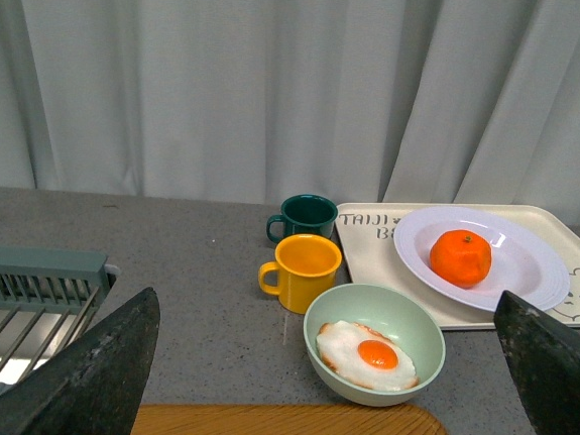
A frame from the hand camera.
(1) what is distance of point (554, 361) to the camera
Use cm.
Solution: Around 7.9 centimeters.
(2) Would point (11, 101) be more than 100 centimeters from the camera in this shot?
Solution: no
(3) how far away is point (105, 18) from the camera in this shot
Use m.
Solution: I'd estimate 0.550 meters.
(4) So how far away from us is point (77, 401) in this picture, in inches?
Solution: Point (77, 401) sits about 2.6 inches away.
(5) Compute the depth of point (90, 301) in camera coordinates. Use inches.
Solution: 20.6 inches or so.
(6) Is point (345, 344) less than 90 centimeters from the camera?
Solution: yes
